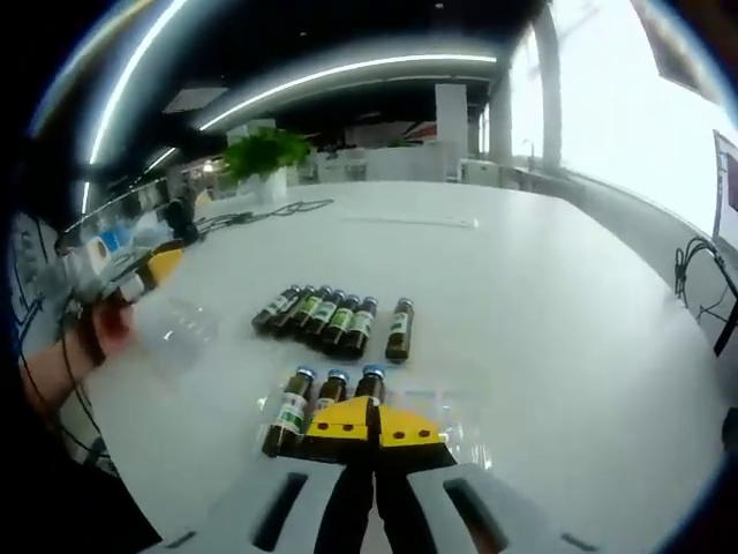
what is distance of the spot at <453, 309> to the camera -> 23.5 cm.
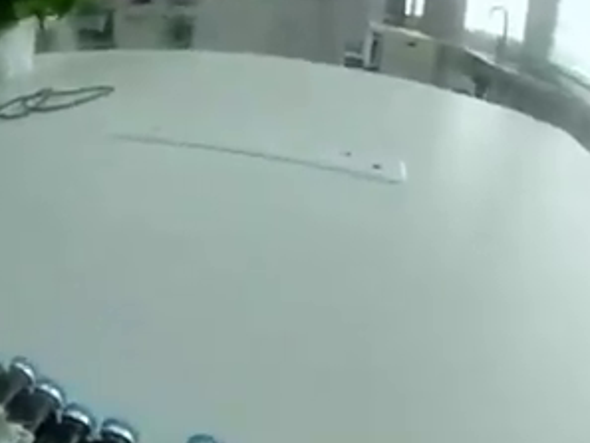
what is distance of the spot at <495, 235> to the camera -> 32.7 cm.
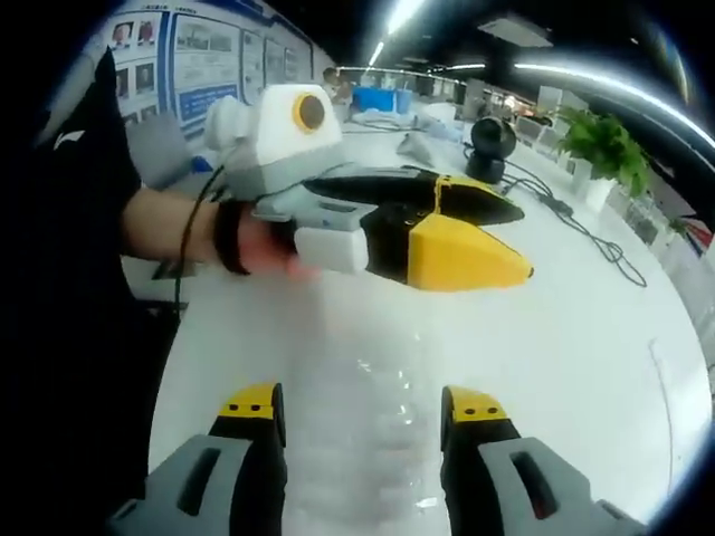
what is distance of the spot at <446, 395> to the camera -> 9.7 cm.
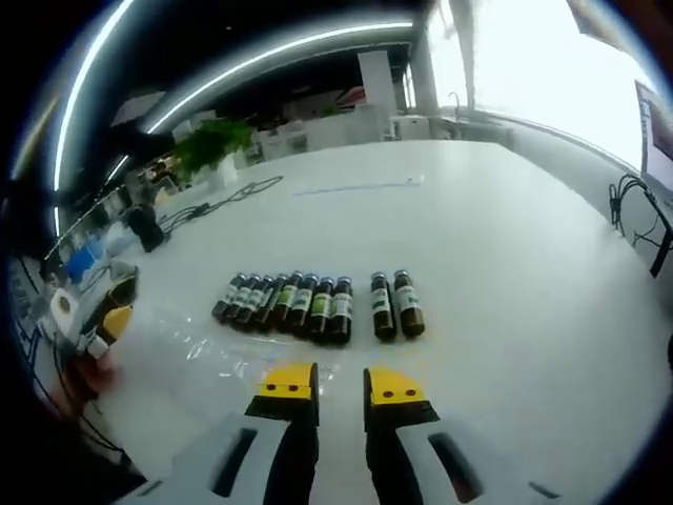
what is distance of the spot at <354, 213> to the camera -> 36.9 cm.
